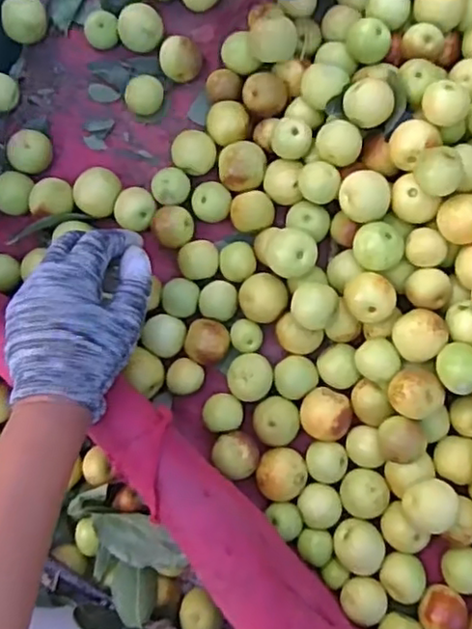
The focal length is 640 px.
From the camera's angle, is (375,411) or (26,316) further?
(375,411)

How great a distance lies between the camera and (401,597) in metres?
0.464

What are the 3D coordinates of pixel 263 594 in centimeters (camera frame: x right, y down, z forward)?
(1.8, 16.6, 40.5)

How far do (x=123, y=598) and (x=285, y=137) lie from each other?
0.349m

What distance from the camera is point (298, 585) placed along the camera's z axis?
42.7 cm

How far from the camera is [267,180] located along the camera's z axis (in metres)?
0.492

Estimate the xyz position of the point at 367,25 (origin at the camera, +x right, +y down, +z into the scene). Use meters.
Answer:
(0.099, -0.218, 0.459)

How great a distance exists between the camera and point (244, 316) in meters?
0.490

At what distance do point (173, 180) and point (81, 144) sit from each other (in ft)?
0.320

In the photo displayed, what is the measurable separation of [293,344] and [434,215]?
0.138m

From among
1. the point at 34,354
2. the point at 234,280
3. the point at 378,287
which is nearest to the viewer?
the point at 34,354

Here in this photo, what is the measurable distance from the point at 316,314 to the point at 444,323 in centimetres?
8.9

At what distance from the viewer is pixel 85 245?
41.0 centimetres

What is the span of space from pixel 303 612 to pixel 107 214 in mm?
313

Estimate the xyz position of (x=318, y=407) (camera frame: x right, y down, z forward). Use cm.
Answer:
(6.0, 6.5, 47.1)

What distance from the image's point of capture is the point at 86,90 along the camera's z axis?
0.530m

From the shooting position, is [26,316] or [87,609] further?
[87,609]

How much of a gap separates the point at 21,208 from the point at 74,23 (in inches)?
6.67

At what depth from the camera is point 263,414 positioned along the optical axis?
48.4 cm

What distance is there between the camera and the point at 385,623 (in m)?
0.460

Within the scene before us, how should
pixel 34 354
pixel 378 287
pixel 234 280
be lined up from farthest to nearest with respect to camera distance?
pixel 234 280 → pixel 378 287 → pixel 34 354

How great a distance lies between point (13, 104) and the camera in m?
0.533

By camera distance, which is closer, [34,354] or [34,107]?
[34,354]
